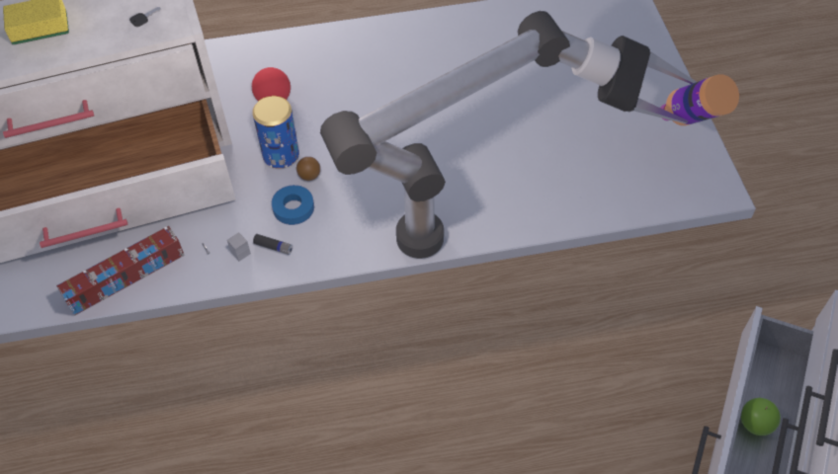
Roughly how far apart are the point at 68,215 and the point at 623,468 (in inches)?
47.58

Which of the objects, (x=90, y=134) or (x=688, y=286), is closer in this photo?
(x=90, y=134)

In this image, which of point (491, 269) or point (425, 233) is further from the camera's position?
point (491, 269)

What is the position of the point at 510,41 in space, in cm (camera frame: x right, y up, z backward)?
(14.0, 30.0, -145.0)

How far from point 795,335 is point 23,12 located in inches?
60.85

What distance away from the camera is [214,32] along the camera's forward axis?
108.21 inches

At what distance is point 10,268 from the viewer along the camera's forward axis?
5.104 ft

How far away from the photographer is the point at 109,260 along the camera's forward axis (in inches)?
59.28

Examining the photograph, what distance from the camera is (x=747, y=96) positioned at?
8.446ft

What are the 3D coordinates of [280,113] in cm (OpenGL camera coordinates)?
(-23.2, 20.8, -158.0)

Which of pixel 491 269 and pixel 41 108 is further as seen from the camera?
pixel 491 269

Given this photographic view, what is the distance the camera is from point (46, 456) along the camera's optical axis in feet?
6.587

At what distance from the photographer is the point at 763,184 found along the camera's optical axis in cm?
240.0

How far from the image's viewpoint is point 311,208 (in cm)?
159.9

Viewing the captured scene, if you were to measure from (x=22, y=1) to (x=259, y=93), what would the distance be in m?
0.414

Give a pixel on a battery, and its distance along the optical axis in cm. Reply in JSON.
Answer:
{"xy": [273, 244], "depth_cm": 155.5}

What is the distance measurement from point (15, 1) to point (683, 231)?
156.8 centimetres

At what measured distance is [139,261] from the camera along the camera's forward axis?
4.939 ft
